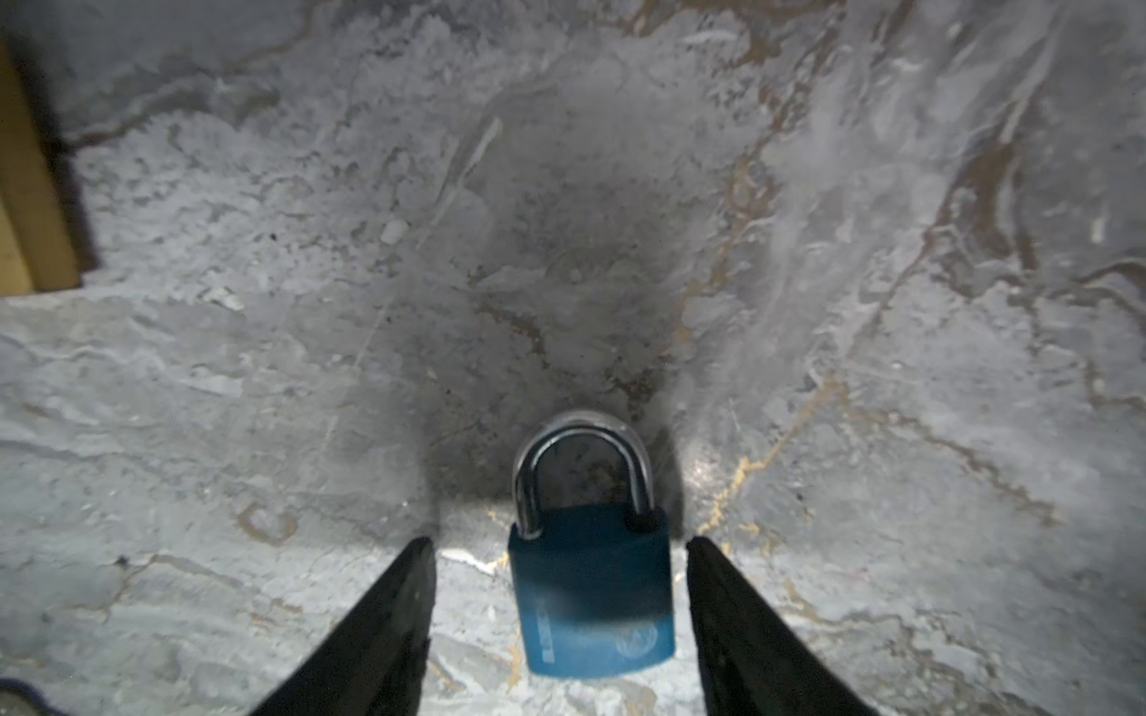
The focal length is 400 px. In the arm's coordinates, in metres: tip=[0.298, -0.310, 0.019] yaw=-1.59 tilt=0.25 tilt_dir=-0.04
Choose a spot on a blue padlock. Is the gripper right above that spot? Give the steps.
Blue padlock: pixel (592, 595)
Where the gripper would land: (560, 566)
Gap right in the image: about 0.007 m
Gap up in the image: about -0.002 m
Image right, in the arm's axes = (cos(yaw), sin(yaw)) = (cos(-1.59), sin(-1.59)) = (-0.019, -1.000)
Image up, in the arm's axes = (-sin(yaw), cos(yaw)) = (1.000, -0.019)
Move = gap right * image right + gap up * image up = 0.007 * (-0.019, -1.000) + (-0.002) * (1.000, -0.019) = (-0.002, -0.007) m
Goal = tip + move = (0.298, -0.310) + (-0.002, -0.007) = (0.296, -0.317) m
Length of the move = sqrt((-0.002)^2 + (-0.007)^2) = 0.007 m
Lined up (within 0.02 m)? 0.007 < 0.02, so yes
